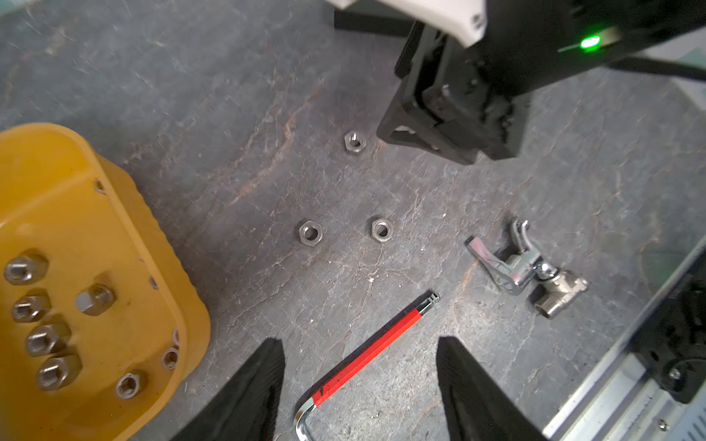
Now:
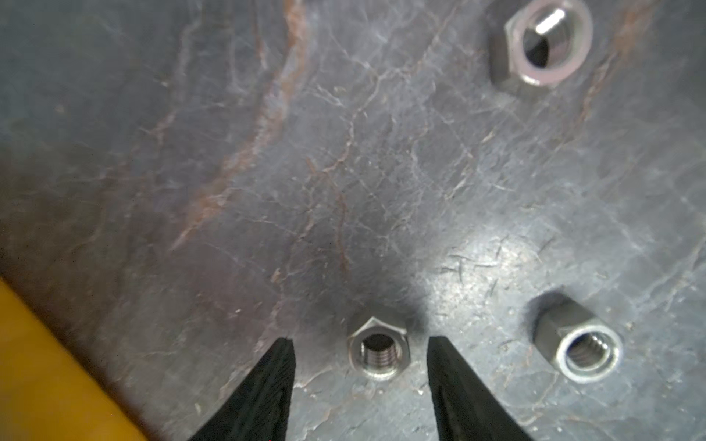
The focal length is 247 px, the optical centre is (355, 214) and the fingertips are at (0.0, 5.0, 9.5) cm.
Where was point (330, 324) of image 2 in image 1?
[292, 233]
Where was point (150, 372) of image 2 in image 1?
[206, 262]
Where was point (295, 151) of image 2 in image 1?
[284, 170]
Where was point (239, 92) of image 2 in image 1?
[267, 152]
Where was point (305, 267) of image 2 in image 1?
[284, 210]
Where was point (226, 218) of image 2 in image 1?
[255, 192]
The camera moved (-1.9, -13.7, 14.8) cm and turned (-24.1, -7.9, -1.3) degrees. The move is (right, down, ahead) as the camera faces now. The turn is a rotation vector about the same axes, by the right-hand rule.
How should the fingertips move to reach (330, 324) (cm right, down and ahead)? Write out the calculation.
Same point in image 1: (292, 233)
Lens distortion: small
Corrected for the turn = (292, 233) rotated by (24.1, 7.9, 1.3) degrees = (326, 125)
Disparity in y = 125 − 324 = -199 px
Pixels from centre = 125 − 214 = -89 px
Depth = (focal length × move down − pixels from centre × move ahead) / disparity = (247 × (-13.7) − (-89) × 14.8) / (-199) = (-3383.9 − (-1317.2)) / (-199) = -2066.7 / (-199) = 10.4 cm
Right of the camera ≈ -1.1 cm
Down from the camera ≈ 4.4 cm
Offset = (right, down, depth) − fingertips = (-1.1, 4.4, 10.4) − (0.0, 5.0, 9.5) = (-1.1, -0.6, 0.9) cm
Is that point where the fingertips would close? maybe
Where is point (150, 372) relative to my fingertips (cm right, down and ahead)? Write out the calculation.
Same point in image 1: (206, 262)
Lens distortion: small
Corrected for the turn = (206, 262) rotated by (24.1, 7.9, 1.3) degrees = (248, 154)
Disparity in y = 154 − 372 = -218 px
Pixels from centre = 154 − 214 = -60 px
Depth = (focal length × move down − pixels from centre × move ahead) / disparity = (247 × (-13.7) − (-60) × 14.8) / (-218) = (-3383.9 − (-888)) / (-218) = -2495.9 / (-218) = 11.4 cm
Right of the camera ≈ -9.5 cm
Down from the camera ≈ 6.9 cm
Offset = (right, down, depth) − fingertips = (-9.5, 6.9, 11.4) − (0.0, 5.0, 9.5) = (-9.5, 1.9, 1.9) cm
Is that point where the fingertips would close? no
